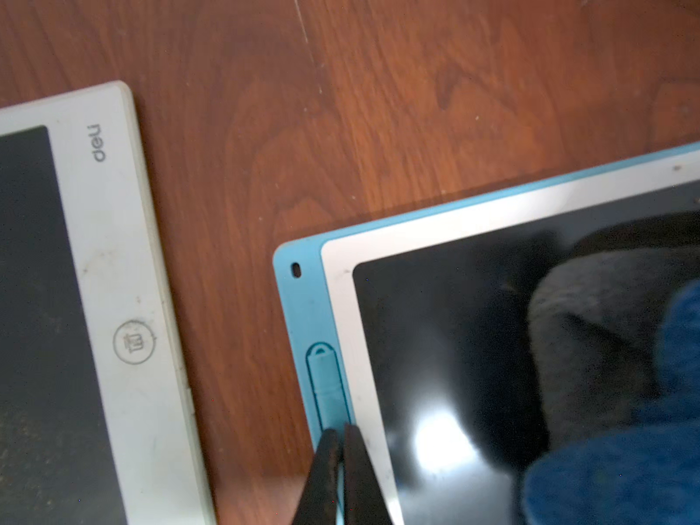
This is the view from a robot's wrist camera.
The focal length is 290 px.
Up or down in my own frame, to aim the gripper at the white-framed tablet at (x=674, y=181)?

Move the gripper up.

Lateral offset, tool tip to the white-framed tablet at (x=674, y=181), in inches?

Looks like 4.1 inches right.

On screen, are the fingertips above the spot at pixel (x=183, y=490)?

Yes.

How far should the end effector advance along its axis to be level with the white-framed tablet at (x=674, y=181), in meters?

0.032 meters.

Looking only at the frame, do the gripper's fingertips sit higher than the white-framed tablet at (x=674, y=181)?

No.

